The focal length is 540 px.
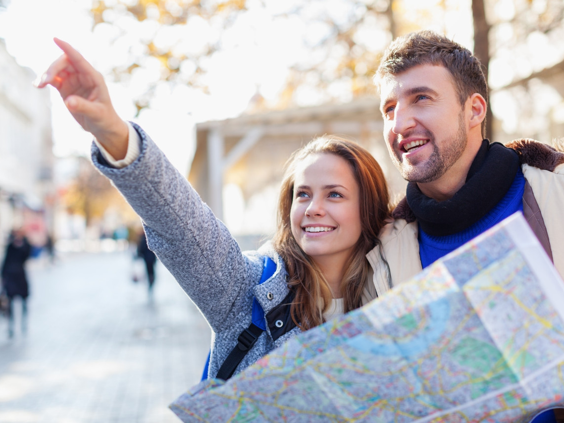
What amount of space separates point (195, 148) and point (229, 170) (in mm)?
1438

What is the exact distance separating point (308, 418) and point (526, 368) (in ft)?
1.63

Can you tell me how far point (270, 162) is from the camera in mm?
12226

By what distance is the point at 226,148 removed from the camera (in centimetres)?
1229

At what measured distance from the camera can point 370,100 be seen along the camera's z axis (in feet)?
35.0

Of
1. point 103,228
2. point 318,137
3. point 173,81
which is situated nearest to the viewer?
point 318,137

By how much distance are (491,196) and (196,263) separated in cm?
100

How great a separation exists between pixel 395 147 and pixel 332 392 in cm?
101

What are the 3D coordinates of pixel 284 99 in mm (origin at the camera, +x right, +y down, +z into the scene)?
(86, -3185, 15454)

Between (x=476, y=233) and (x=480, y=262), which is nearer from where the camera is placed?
(x=480, y=262)

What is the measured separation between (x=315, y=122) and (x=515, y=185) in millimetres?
10299

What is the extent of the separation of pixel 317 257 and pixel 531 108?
17256 mm

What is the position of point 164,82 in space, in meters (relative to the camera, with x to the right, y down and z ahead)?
(-1.61, -1.77, 7.49)

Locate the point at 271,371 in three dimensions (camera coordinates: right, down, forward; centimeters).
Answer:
(-2, 35, 120)

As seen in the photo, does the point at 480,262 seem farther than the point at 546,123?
No

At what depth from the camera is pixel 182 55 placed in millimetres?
7462

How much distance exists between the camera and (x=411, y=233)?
79.3 inches

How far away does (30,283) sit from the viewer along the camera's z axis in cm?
1866

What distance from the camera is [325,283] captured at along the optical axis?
2.00 metres

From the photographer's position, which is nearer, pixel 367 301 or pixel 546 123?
pixel 367 301

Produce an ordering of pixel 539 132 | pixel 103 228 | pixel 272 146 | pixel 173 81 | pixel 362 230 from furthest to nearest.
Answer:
pixel 103 228 → pixel 539 132 → pixel 272 146 → pixel 173 81 → pixel 362 230

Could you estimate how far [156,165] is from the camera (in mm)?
1432

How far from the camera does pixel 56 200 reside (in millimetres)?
45882
